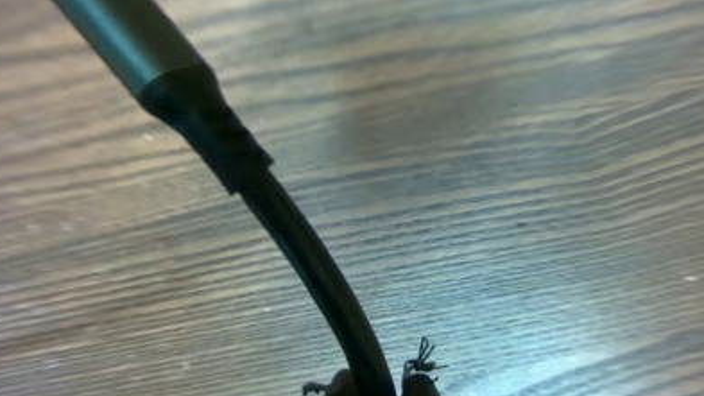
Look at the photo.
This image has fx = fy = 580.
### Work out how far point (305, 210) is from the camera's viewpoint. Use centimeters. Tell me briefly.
Its depth is about 21.2 cm.

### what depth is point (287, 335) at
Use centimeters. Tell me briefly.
That's 22.9 cm.

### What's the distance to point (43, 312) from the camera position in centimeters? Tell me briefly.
Estimated at 23.7 cm.

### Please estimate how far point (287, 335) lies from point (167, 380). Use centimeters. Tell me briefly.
Roughly 5.4 cm in a straight line.

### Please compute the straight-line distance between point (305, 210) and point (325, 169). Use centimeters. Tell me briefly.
Around 1.7 cm, point to point.

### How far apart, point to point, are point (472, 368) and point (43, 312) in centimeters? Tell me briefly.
~16.9 cm

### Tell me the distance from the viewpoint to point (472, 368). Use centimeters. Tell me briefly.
Maybe 22.5 cm.

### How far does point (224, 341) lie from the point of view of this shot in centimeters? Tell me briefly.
It's roughly 23.2 cm from the lens.

